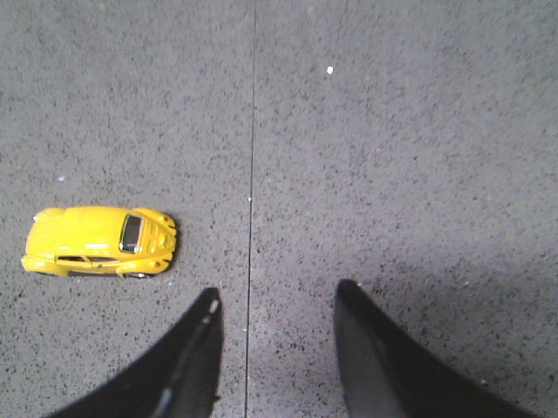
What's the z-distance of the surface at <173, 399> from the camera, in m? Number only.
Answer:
0.066
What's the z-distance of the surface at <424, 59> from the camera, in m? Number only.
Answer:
0.346
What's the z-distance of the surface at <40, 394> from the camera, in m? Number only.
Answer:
0.280
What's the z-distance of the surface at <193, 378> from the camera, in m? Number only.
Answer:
0.080
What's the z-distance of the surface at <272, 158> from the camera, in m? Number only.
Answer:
0.328
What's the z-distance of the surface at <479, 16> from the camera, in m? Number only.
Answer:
0.357
